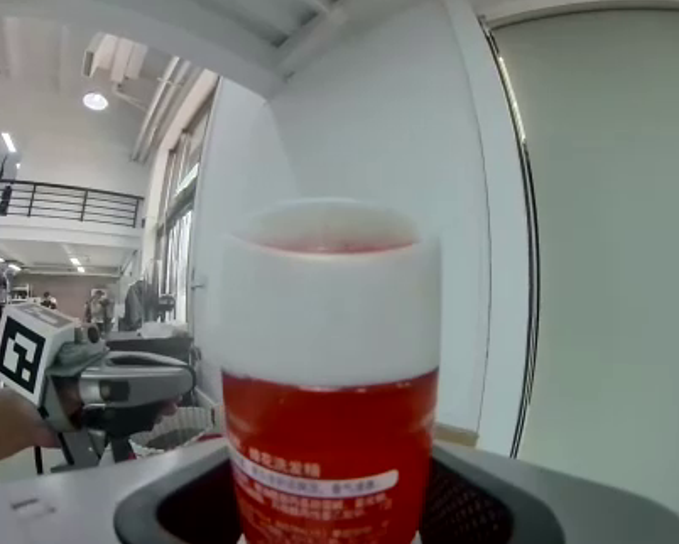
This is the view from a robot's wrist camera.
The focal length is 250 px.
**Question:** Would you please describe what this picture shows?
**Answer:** The picture shows a close-up of a red container with a wide white top inside a bright indoor space, with a hand-held device bearing a square marker at the left and a balcony railing in the background.

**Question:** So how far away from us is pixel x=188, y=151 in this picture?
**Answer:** 169.4 inches

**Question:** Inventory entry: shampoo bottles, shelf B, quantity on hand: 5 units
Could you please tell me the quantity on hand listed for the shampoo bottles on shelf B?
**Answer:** The listed quantity on hand is 5 units.

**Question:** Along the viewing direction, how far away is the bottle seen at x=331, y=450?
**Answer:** 2.2 inches

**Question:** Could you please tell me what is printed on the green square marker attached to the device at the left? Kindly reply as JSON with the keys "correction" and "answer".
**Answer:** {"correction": "The marker is not green; it is black and white.", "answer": "A blocky black-and-white pattern is printed on it."}

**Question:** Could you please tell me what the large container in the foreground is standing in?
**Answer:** It is standing in a dark basket-like holder set into a grey surface.

